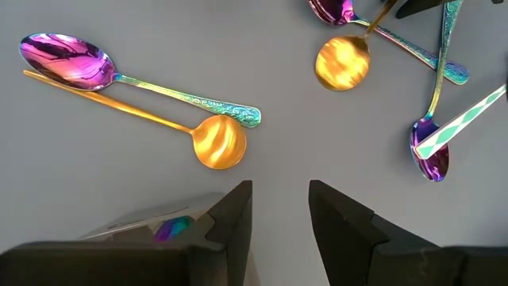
Taking x to grow rightward, would the offset dx = x_object - x_centre for the iridescent purple-teal spoon at (432, 166) be positive or negative? Return JSON. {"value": "positive"}
Consider two statements: the gold spoon at (219, 138) is to the right of the iridescent purple-teal spoon at (432, 166), and the gold spoon at (219, 138) is to the left of the iridescent purple-teal spoon at (432, 166). Which statement holds, the second claim or the first claim? Return JSON. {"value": "the second claim"}
